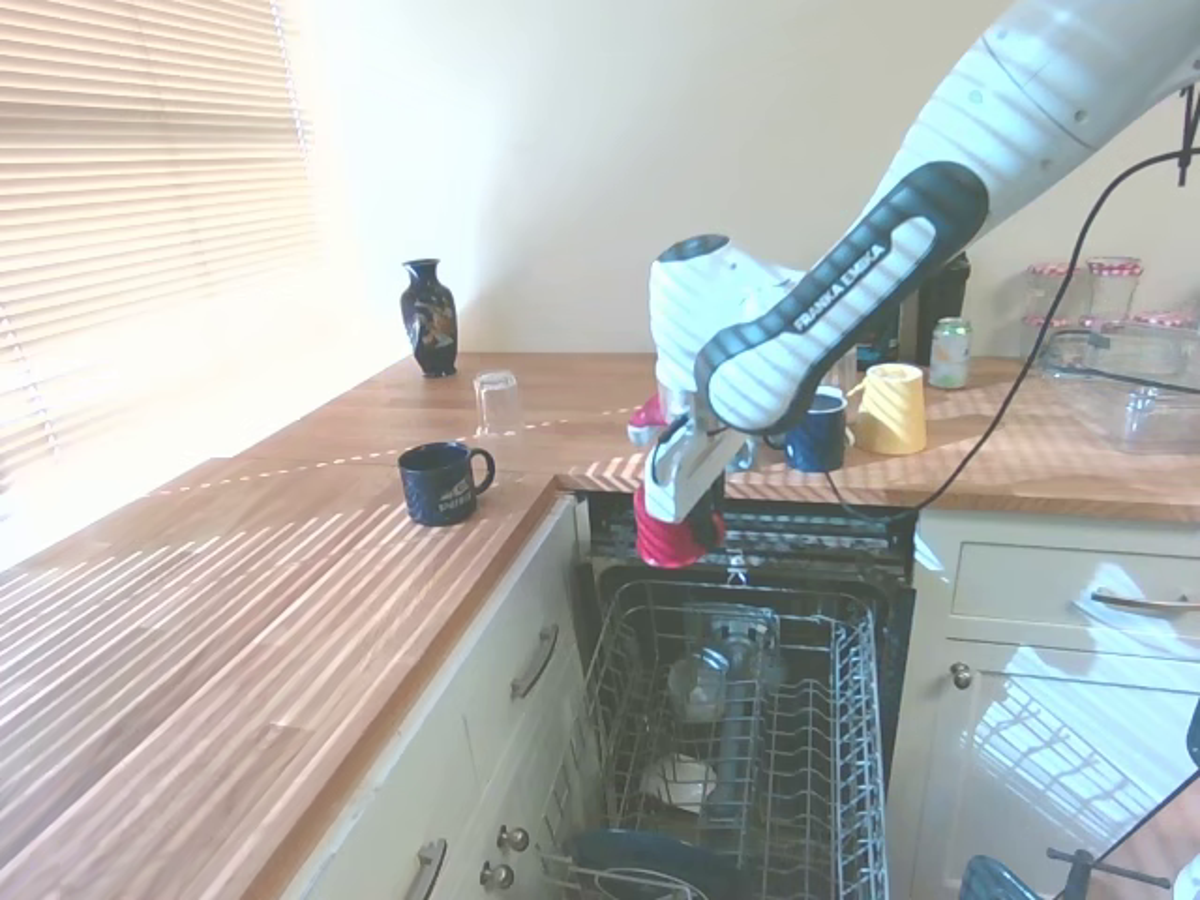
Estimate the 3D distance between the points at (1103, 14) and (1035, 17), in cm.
3.6
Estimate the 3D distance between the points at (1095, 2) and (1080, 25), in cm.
1.2
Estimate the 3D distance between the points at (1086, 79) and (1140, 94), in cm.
3.9
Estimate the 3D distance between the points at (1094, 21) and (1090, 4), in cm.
1.0
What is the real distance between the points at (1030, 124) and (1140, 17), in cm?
7.1
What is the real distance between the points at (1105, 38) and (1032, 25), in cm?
4.1
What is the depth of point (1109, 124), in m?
0.469
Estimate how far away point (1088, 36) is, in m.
0.437
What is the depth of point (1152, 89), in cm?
45.0
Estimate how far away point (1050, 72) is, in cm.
45.1
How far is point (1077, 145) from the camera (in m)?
0.476
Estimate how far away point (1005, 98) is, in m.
0.469
